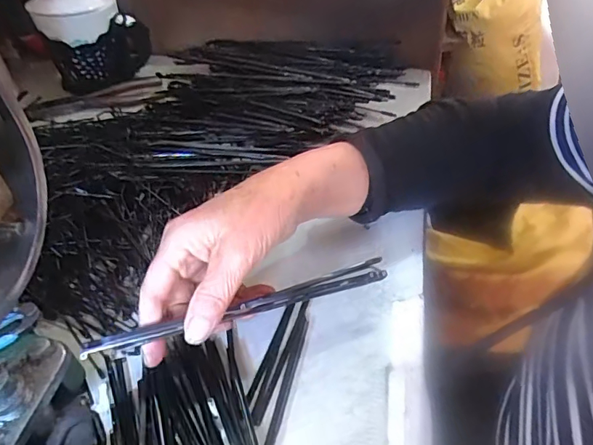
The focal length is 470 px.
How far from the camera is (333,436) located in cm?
27.5

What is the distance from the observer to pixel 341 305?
0.337m

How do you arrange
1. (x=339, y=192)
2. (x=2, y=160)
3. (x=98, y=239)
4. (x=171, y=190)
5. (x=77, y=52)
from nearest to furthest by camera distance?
(x=2, y=160) → (x=339, y=192) → (x=98, y=239) → (x=171, y=190) → (x=77, y=52)

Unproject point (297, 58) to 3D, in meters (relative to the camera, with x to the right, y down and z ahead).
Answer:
(0.002, -0.200, 0.579)

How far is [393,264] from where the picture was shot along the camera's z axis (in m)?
0.372

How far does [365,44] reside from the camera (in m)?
0.591

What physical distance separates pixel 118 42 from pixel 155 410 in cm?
43.1

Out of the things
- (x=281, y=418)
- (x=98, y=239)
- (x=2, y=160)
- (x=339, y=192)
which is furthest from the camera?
(x=98, y=239)

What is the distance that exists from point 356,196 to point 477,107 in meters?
0.126

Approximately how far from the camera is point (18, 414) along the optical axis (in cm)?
25.9

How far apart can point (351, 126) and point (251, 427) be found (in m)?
0.319

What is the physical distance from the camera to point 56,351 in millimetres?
287

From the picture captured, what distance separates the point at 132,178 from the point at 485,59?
1434 mm

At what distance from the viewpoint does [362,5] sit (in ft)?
1.860

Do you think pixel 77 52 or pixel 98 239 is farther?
pixel 77 52

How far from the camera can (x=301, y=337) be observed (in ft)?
1.054

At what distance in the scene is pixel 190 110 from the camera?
0.511 meters

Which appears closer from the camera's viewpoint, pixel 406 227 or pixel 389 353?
pixel 389 353

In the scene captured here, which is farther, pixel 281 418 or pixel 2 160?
pixel 281 418

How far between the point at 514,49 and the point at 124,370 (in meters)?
1.613

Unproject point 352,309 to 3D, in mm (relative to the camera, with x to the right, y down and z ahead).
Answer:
(40, 62, 335)

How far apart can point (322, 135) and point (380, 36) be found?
20.1 centimetres

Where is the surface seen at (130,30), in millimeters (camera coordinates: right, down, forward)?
(-187, -216, 543)
